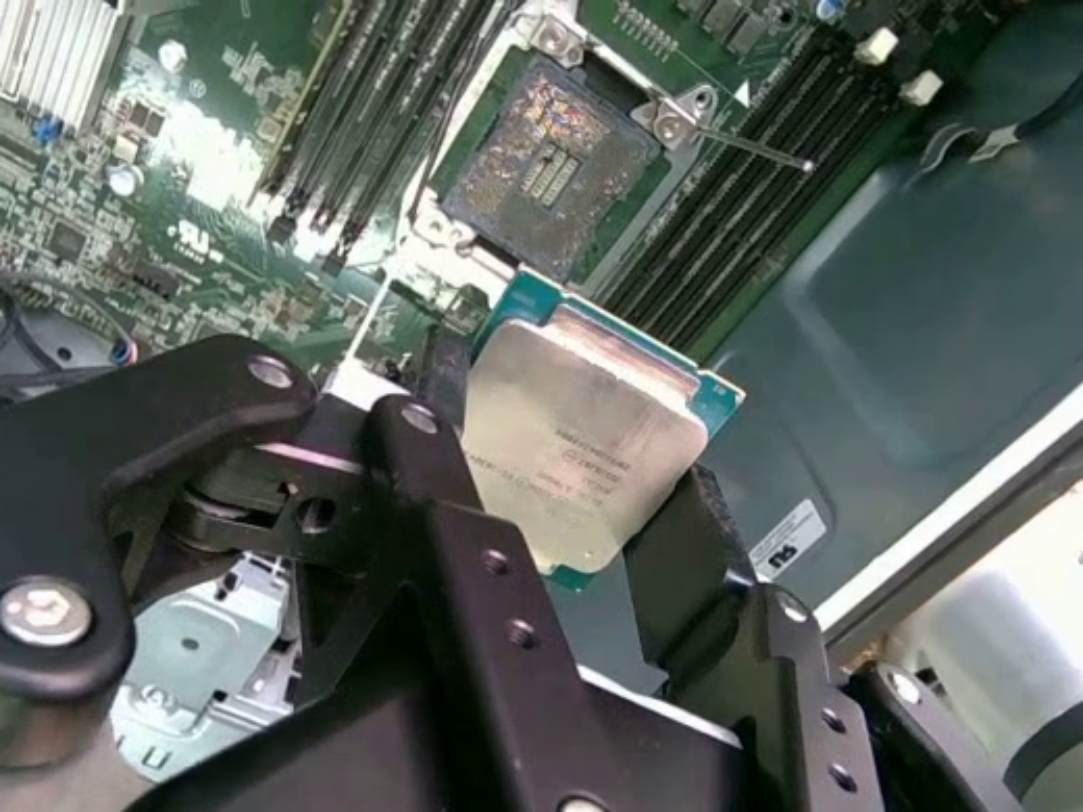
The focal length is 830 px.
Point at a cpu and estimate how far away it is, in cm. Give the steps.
Location: (592, 446)
Endpoints: (467, 378), (667, 495)
Size in pixels = √((667 - 467)² + (495 - 378)²) = 232 px
Actual size ≈ 4.2 cm
Distance = focal length · actual size / size in pixels = 830 · 4.2 / 232 = 15.0 cm
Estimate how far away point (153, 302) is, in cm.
30.6
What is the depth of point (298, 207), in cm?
27.9
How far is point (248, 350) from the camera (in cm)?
10.6
